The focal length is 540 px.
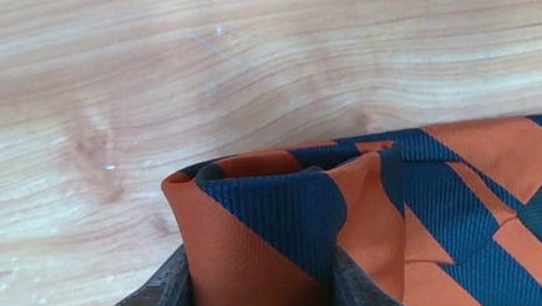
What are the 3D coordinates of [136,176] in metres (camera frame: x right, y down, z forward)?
(-0.047, 0.008, 0.186)

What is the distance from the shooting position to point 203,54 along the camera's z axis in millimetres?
184

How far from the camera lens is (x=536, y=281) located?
18.1cm

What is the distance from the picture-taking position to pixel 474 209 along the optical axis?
17.9cm

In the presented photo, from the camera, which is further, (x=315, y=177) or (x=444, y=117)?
(x=444, y=117)

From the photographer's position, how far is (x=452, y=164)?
180 millimetres

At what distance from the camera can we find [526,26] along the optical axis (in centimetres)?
18.2

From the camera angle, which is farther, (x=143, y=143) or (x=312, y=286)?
(x=143, y=143)

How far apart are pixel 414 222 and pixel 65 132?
0.122 metres

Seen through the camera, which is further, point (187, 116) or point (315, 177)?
point (187, 116)

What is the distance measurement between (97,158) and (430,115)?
0.115 m

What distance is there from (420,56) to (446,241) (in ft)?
0.206

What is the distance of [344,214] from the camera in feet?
0.398

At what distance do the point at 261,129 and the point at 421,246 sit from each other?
67 mm

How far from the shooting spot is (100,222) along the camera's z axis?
0.615ft

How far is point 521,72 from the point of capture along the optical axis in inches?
7.20

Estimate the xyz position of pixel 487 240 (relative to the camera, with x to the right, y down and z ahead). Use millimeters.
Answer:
(73, 30, 180)

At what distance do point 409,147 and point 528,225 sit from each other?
0.049m

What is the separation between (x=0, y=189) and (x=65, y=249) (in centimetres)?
3.1

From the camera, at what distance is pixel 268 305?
0.110 metres

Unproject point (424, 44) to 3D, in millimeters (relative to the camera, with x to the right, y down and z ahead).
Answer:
(51, -36, 183)
